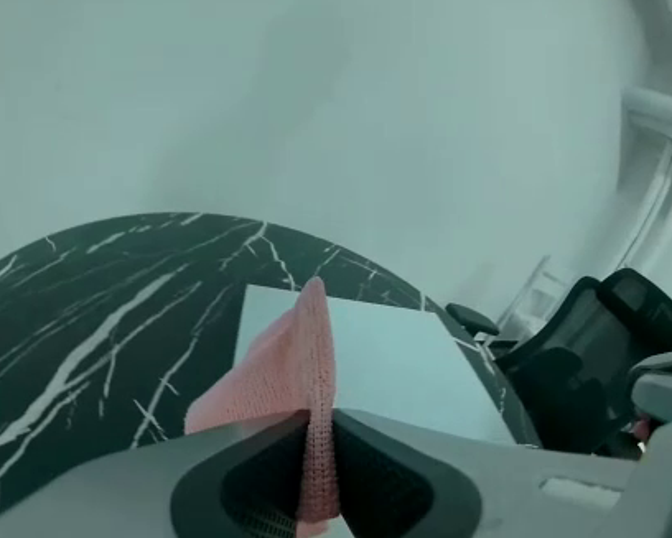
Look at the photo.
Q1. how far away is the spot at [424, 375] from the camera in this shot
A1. 21.8 cm.

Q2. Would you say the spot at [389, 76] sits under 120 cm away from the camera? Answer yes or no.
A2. Yes.

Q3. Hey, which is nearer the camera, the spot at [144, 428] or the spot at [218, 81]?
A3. The spot at [144, 428].

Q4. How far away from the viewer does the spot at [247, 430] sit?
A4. 7.3 cm.

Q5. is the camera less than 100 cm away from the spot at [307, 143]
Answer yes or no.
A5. Yes.

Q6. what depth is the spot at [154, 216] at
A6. 41.6 cm.

